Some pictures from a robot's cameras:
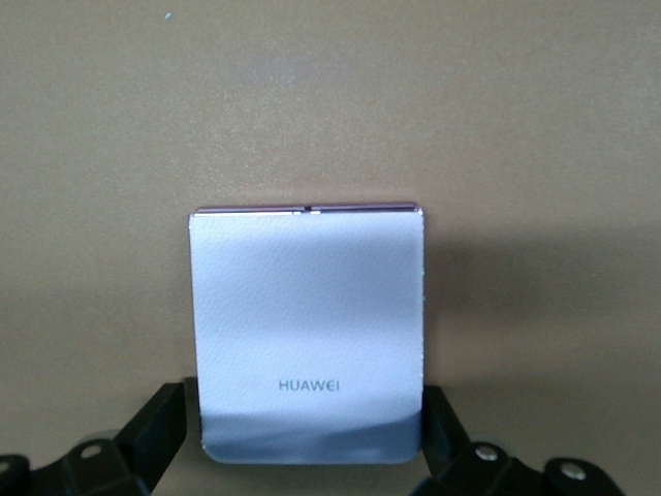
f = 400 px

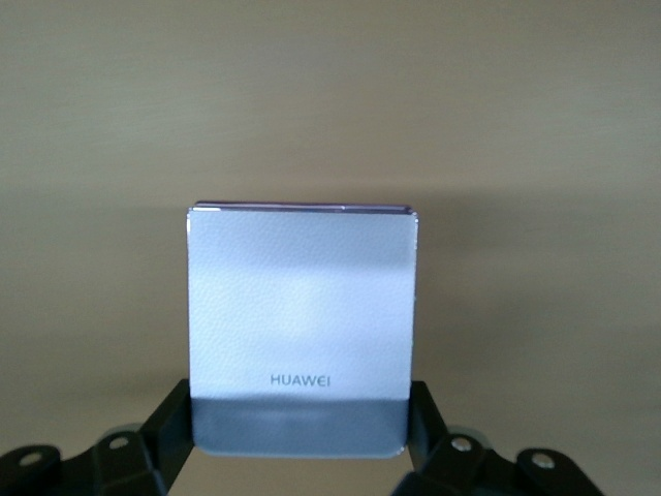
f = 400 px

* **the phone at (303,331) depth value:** 130 mm
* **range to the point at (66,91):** 185 mm
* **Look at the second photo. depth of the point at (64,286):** 204 mm
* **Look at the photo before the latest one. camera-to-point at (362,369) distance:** 127 mm
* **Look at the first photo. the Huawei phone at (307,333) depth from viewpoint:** 127 mm
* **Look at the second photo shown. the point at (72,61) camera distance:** 183 mm
